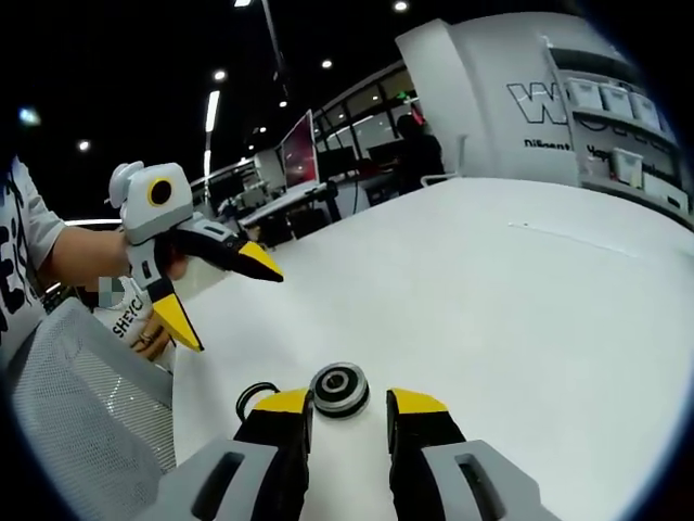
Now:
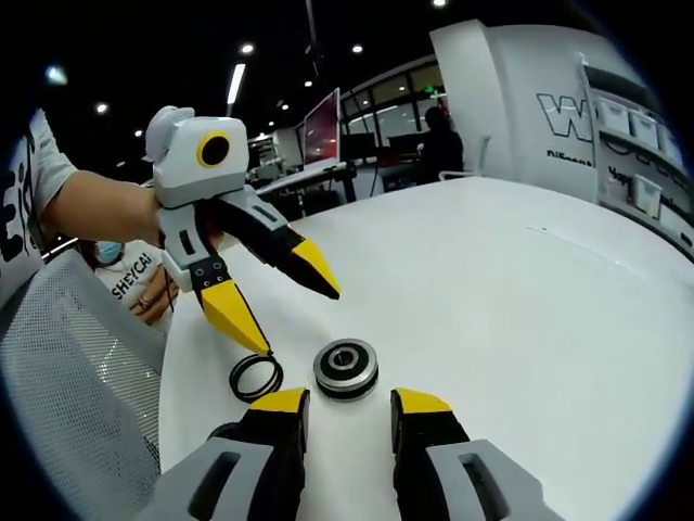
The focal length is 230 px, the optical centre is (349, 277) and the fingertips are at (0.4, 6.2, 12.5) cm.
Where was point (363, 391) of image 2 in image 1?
[356, 410]
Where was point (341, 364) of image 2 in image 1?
[333, 386]
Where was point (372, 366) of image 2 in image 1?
[362, 385]
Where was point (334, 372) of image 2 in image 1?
[328, 395]
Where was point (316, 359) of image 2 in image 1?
[311, 385]
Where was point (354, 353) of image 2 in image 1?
[344, 376]
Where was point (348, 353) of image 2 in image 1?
[339, 376]
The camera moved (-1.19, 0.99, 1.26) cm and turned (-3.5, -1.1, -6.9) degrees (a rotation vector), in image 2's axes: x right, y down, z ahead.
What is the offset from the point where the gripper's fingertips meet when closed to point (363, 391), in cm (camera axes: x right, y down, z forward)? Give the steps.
Same point in image 1: (356, 410)
Lens distortion: too large to triangulate
Estimated depth ≈ 13.1 cm
Right of the camera ≈ 0.9 cm
Down from the camera ≈ 7.2 cm
From the fingertips = (right, down, depth) − fingertips = (0.9, 7.2, 13.1) − (0.4, 6.2, 12.5) = (0.5, 1.0, 0.6) cm
Between the fingers? maybe
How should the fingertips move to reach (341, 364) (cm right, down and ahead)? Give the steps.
Same point in image 1: (333, 386)
Lens distortion: too large to triangulate
Estimated depth ≈ 13.9 cm
Right of the camera ≈ -0.5 cm
Down from the camera ≈ 5.5 cm
From the fingertips = (right, down, depth) − fingertips = (-0.5, 5.5, 13.9) − (0.4, 6.2, 12.5) = (-0.9, -0.7, 1.4) cm
Between the fingers? maybe
